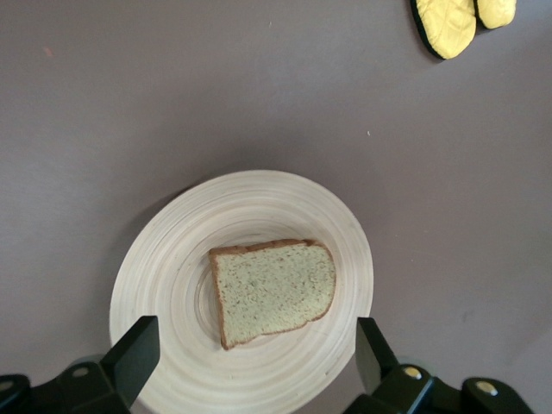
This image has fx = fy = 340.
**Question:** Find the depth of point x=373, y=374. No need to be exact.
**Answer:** About 12 centimetres

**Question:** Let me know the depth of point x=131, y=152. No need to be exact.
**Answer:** About 33 centimetres

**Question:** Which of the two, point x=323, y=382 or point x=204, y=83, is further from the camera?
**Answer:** Point x=323, y=382

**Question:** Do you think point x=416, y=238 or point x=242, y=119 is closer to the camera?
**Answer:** Point x=242, y=119

